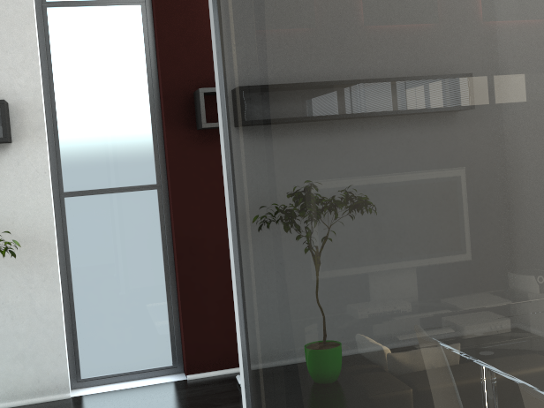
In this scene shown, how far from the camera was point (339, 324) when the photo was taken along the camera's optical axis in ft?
3.88

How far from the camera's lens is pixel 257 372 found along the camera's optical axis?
1.85 meters

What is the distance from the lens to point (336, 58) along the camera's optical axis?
3.55ft

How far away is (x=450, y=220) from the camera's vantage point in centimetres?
78

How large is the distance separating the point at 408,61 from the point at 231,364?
5.77 m

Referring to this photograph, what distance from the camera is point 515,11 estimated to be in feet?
2.07

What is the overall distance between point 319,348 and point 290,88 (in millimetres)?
439

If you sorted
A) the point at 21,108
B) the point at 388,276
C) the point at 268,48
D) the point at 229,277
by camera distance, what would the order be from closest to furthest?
the point at 388,276 < the point at 268,48 < the point at 21,108 < the point at 229,277

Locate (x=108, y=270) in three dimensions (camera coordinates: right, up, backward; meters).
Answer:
(-1.32, -0.53, -6.37)

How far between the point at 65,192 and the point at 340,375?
17.6 ft

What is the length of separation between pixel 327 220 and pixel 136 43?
5440 millimetres

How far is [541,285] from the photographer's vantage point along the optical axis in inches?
24.9

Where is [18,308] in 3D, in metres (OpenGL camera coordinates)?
(-1.91, -0.79, -6.01)

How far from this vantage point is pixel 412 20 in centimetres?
82

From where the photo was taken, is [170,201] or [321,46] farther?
[170,201]

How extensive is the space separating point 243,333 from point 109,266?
4.58 m

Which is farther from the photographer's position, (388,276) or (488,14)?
(388,276)

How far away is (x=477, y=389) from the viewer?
0.76 meters

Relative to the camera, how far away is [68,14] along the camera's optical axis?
621cm

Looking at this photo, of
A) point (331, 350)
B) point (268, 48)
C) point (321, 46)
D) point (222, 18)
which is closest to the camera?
point (321, 46)

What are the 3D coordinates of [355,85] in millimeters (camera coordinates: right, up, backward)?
(109, 155, -1014)

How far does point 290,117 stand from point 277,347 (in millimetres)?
520

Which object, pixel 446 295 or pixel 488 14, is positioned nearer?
pixel 488 14
